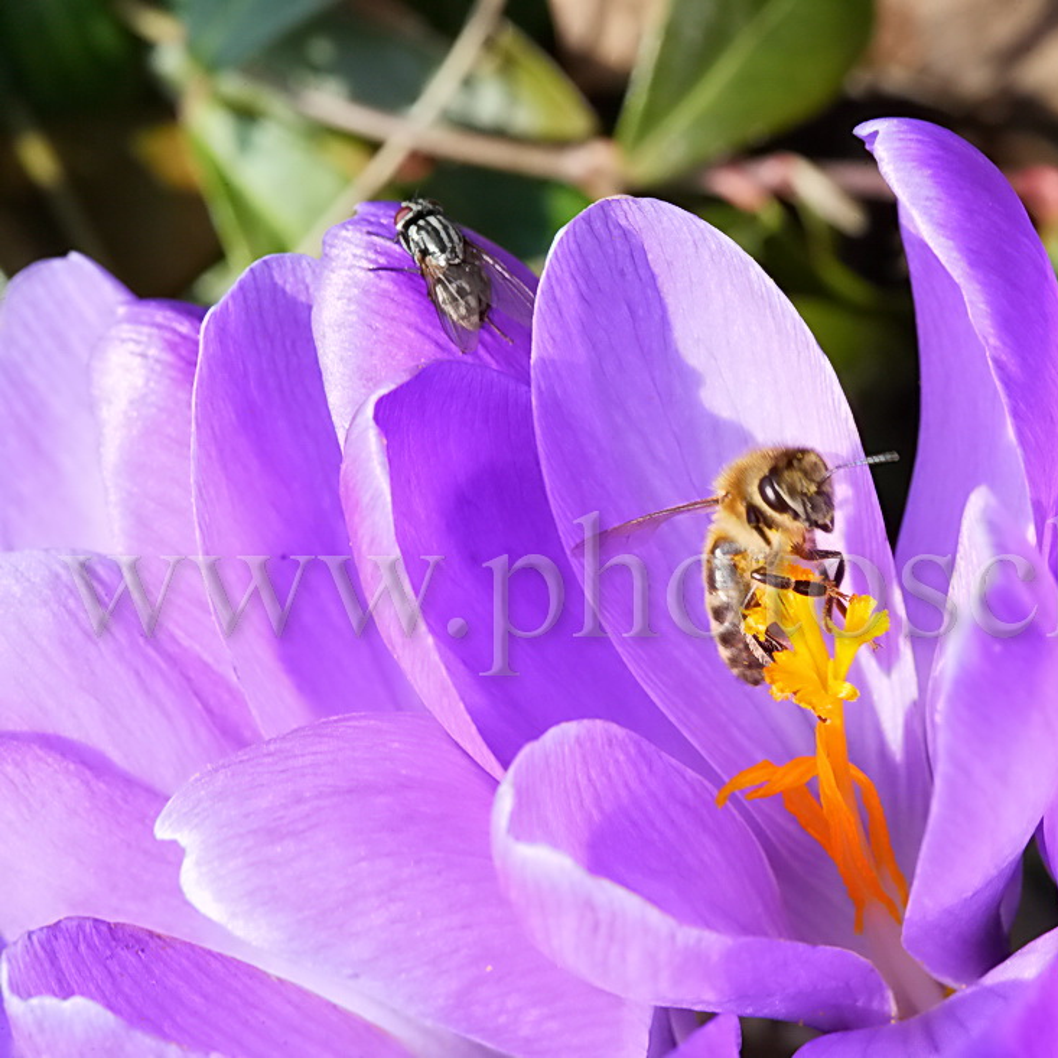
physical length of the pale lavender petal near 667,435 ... 4.2 cm.
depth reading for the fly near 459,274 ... 14.3 cm.
